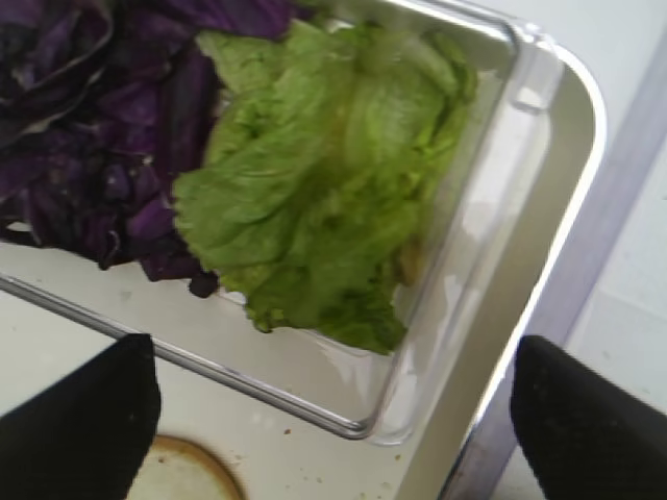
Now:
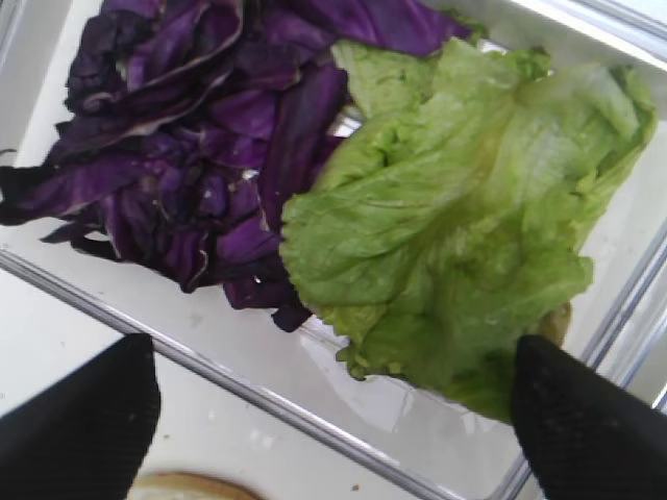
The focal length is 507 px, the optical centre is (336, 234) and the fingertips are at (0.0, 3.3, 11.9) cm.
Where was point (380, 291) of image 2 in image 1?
[268, 251]
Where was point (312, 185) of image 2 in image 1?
[200, 164]
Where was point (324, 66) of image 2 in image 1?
[192, 55]
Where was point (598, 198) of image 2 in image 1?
[434, 150]
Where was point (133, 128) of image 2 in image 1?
[28, 127]
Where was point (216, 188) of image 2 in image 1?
[118, 174]
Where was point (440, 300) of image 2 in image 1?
[311, 253]
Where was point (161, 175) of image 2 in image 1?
[65, 167]
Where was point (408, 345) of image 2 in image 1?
[287, 293]
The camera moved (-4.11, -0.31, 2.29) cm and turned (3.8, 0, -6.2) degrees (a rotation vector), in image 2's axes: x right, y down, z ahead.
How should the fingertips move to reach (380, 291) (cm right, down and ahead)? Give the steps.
Match in image 1: (268, 251)
Lens distortion: small
Corrected for the turn = (268, 251) rotated by (-3.8, 0, 6.2) degrees = (264, 277)
Parallax in x = 264 - 380 = -116 px
Pixels from centre = 264 - 336 = -72 px
Depth = (focal length · move right - pixels from centre · move ahead) / parallax = (507 · (-4.11) - (-72) · 2.29) / (-116) = (-2083.77 - (-164.88)) / (-116) = -1918.89 / (-116) = 16.5 cm
Right of the camera = (x - centre x) · depth / focal length = (380 - 336) · 16.5 / 507 = 1.4 cm
Down from the camera = (y - centre y) · depth / focal length = (291 - 234) · 16.5 / 507 = 1.9 cm
From the fingertips = (right, down, depth) - fingertips = (1.4, 1.9, 16.5) - (0.0, 3.3, 11.9) = (1.4, -1.4, 4.6) cm
If I closed now, would that point be between the fingertips? no
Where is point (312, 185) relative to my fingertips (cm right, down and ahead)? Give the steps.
Match in image 1: (200, 164)
Lens distortion: small
Corrected for the turn = (200, 164) rotated by (-3.8, 0, 6.2) degrees = (208, 184)
Parallax in x = 208 - 312 = -104 px
Pixels from centre = 208 - 336 = -128 px
Depth = (focal length · move right - pixels from centre · move ahead) / parallax = (507 · (-4.11) - (-128) · 2.29) / (-104) = (-2083.77 - (-293.12)) / (-104) = -1790.65 / (-104) = 17.2 cm
Right of the camera = (x - centre x) · depth / focal length = (312 - 336) · 17.2 / 507 = -0.8 cm
Down from the camera = (y - centre y) · depth / focal length = (185 - 234) · 17.2 / 507 = -1.7 cm
From the fingertips = (right, down, depth) - fingertips = (-0.8, -1.7, 17.2) - (0.0, 3.3, 11.9) = (-0.8, -5.0, 5.3) cm
If I closed now, would that point be between the fingertips? no
